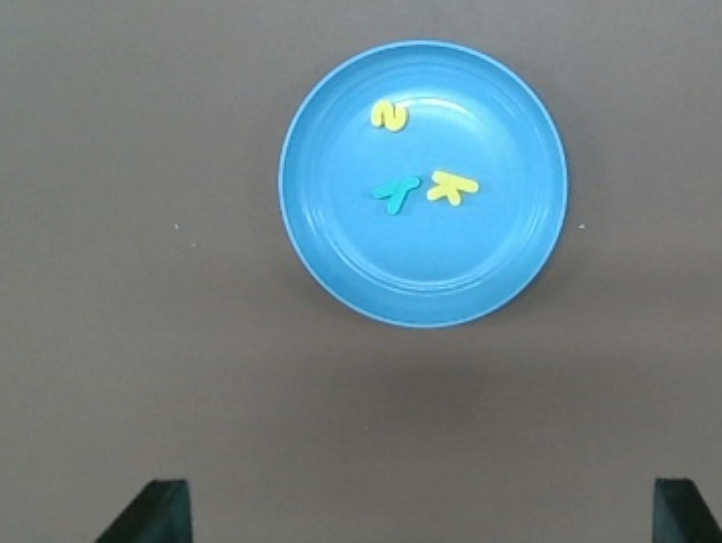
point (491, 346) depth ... 0.571 metres
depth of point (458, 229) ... 0.550 metres
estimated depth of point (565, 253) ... 0.548 metres
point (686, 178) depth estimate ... 0.522 metres
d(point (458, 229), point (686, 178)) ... 0.165 metres
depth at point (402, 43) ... 0.514 metres
